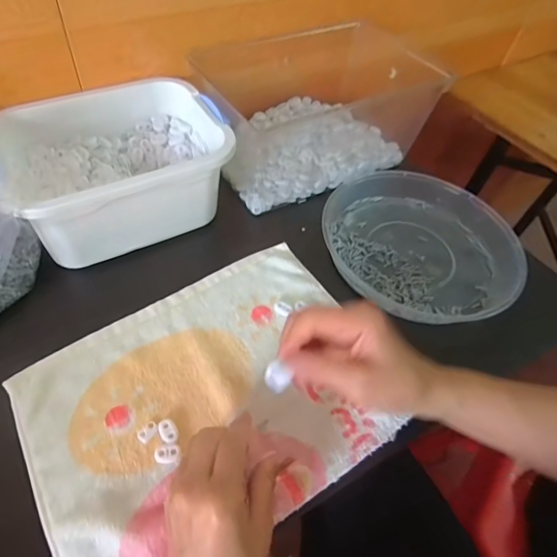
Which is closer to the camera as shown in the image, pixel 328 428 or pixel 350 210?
pixel 328 428

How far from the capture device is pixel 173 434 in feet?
1.165

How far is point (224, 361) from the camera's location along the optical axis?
1.332ft

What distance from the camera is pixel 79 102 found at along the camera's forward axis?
1.533ft

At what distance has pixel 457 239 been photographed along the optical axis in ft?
1.858

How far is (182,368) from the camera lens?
0.397 meters

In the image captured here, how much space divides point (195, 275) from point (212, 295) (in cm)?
8.5

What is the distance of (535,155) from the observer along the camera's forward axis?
2.553ft

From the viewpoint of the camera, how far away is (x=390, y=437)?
1.273 feet

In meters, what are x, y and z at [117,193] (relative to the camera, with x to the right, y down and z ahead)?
(-0.168, -0.088, 0.399)

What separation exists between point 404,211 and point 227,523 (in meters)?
0.464

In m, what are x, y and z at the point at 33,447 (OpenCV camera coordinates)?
(-0.212, 0.146, 0.335)

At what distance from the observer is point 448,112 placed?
1.126m

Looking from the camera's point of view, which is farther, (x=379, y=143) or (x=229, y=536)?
(x=379, y=143)

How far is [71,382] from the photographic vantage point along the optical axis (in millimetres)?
372

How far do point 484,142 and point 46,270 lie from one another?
1123 mm

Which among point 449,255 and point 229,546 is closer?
point 229,546

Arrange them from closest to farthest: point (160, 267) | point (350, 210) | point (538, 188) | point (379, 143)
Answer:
point (160, 267)
point (350, 210)
point (379, 143)
point (538, 188)

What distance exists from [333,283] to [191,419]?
230 mm

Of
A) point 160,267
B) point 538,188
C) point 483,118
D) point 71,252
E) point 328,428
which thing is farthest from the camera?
point 538,188

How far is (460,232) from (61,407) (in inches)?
20.73

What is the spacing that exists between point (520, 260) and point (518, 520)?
1.234 ft

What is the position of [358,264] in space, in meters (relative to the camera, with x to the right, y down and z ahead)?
(0.098, -0.018, 0.507)
